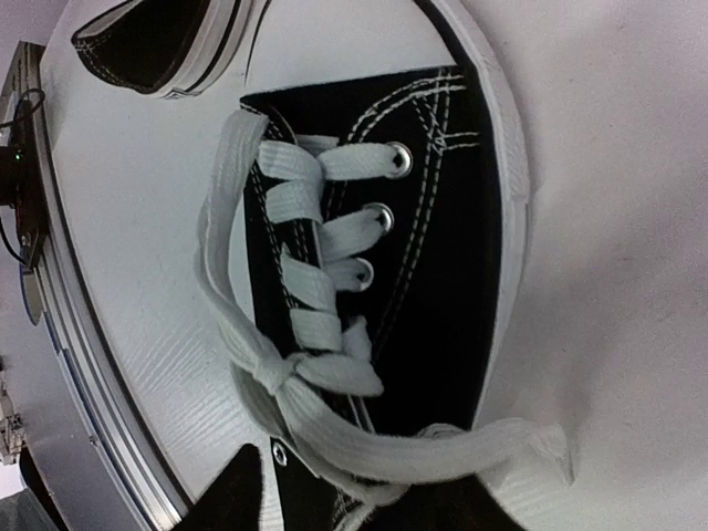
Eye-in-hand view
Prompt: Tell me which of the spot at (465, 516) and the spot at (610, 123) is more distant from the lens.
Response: spot at (610, 123)

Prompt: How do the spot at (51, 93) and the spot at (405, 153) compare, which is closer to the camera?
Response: spot at (405, 153)

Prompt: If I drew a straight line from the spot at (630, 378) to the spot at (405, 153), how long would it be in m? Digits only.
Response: 0.100

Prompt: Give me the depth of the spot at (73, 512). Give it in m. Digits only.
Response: 0.401

